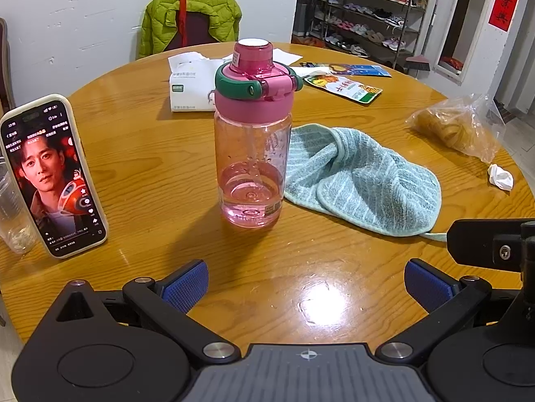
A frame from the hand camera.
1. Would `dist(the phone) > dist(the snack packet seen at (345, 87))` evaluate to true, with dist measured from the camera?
No.
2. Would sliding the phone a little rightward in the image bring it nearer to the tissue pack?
Yes.
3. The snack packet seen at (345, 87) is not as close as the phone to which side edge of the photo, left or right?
Left.
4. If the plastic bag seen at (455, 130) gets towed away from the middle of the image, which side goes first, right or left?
Right.
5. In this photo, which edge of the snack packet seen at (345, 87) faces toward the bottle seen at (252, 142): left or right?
Left.
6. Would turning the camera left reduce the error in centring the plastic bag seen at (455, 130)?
No.
